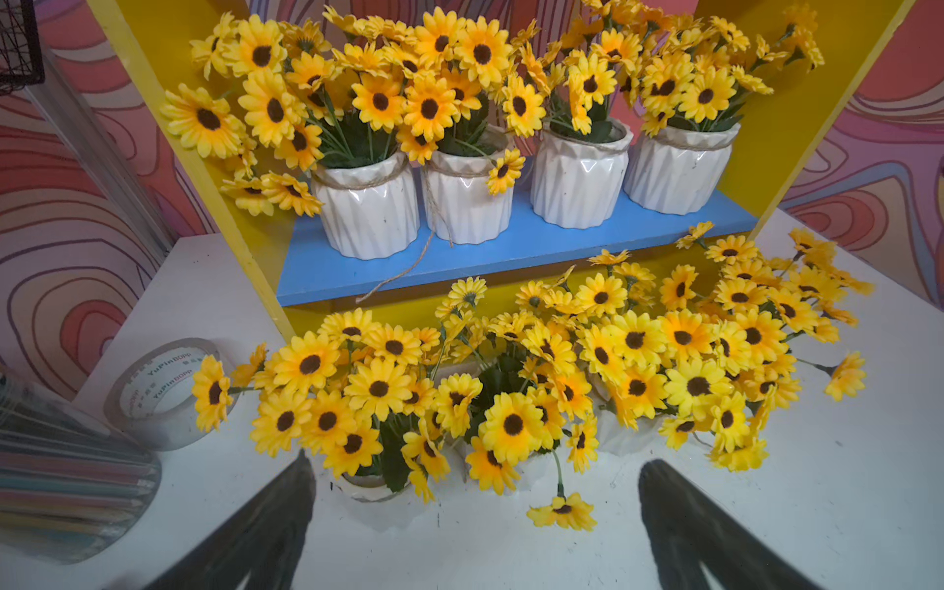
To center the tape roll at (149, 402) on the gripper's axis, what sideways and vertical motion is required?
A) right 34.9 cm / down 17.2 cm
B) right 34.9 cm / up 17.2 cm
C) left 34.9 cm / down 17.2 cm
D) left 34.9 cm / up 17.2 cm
C
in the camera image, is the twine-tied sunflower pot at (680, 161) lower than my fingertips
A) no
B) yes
A
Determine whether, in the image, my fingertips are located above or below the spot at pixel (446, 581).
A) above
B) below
A
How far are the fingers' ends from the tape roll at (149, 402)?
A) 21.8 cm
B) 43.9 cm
B
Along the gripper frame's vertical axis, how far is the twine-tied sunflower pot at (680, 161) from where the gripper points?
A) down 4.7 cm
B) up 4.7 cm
B
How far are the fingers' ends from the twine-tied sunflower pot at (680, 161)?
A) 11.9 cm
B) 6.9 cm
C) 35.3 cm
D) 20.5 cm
C
